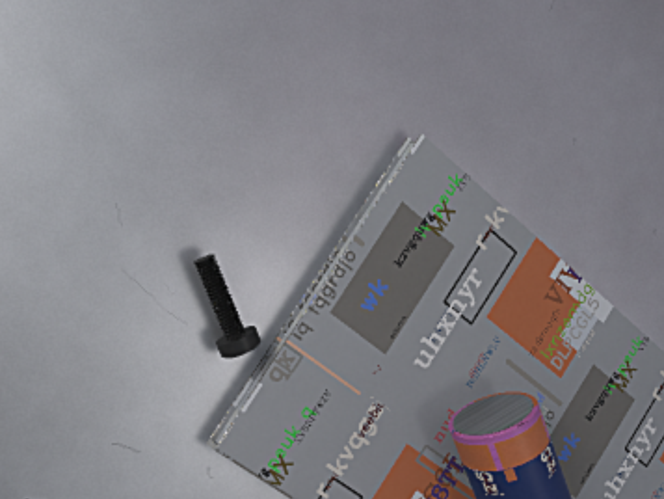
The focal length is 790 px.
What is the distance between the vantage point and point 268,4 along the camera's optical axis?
28.2cm

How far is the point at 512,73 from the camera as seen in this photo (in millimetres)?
326

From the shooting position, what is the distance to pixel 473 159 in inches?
12.57

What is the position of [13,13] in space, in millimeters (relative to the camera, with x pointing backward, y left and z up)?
(-245, 100, 74)

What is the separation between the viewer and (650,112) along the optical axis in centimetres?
35.6

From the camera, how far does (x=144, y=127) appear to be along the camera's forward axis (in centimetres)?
26.3

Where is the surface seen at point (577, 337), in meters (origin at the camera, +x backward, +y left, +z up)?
(-0.330, -0.098, -0.037)

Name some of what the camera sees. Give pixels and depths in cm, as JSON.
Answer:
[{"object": "book", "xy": [445, 343], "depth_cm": 30.3}, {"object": "battery", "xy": [519, 485], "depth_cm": 28.1}, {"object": "bolt", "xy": [225, 311], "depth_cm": 26.5}]

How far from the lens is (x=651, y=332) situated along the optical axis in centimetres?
36.1

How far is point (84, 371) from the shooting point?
25.5 centimetres

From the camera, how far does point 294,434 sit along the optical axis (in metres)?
0.277
